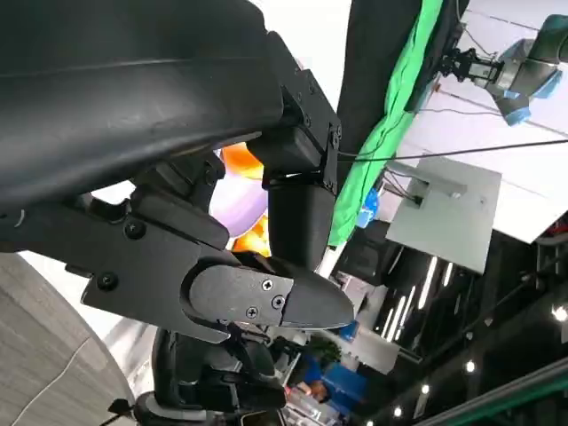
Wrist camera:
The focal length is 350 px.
Depth to the surface at x=510, y=282, please. [m]
Answer: 3.25m.
How far does the surface at x=437, y=212 sit from the surface at x=473, y=304 in m?
Answer: 2.93m.
How far apart, point to point, are the surface at x=476, y=83 and the surface at x=418, y=24 in m?
Answer: 0.55m.
Which is the more distant of the surface at x=473, y=304 and the surface at x=77, y=411?
Answer: The surface at x=473, y=304.
Quick one: depth of the surface at x=418, y=24 in m?
Answer: 0.53m.
At what distance from the camera does the surface at x=437, y=212 appear in m?
Answer: 1.23m.
